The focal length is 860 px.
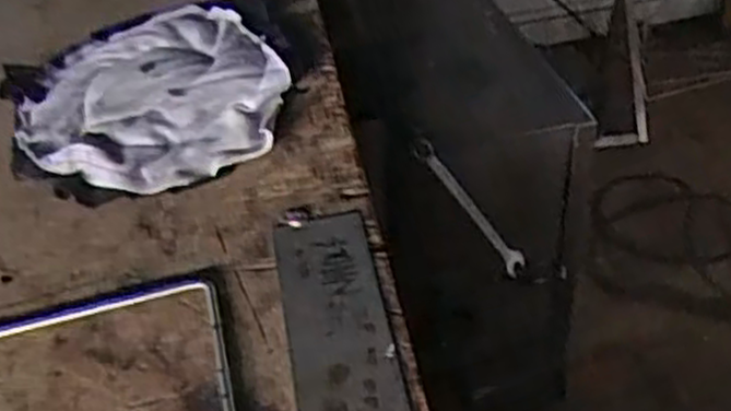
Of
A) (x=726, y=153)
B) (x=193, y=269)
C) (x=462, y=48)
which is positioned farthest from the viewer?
(x=726, y=153)

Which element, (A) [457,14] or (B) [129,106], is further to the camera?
(A) [457,14]

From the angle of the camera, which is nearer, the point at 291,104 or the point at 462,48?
the point at 291,104

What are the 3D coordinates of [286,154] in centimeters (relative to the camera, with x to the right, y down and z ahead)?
(-4.2, -2.8, 48.6)

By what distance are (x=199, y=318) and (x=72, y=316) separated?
2.22 inches

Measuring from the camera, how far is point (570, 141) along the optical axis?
67.7 centimetres

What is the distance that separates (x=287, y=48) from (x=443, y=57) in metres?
0.230

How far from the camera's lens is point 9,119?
1.675 ft

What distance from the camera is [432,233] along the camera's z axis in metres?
0.694

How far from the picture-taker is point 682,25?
1942mm

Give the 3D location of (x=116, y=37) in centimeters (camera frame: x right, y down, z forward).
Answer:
(-15.7, -10.7, 57.5)

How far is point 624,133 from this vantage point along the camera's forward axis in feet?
5.400

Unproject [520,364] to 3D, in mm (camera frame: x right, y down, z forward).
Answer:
(147, 150, 798)

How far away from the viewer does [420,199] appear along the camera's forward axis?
0.672m

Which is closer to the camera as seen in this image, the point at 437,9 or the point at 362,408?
the point at 362,408

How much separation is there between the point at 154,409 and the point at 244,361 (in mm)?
41

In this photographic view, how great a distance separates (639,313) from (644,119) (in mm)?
511

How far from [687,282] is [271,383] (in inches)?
45.92

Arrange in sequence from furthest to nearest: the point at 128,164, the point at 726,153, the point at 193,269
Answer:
the point at 726,153, the point at 128,164, the point at 193,269

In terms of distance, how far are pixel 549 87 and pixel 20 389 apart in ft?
1.673

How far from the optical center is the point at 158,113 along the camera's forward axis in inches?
19.38

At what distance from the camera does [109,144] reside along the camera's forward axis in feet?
1.583

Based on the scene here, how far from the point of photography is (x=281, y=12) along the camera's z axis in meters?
0.592
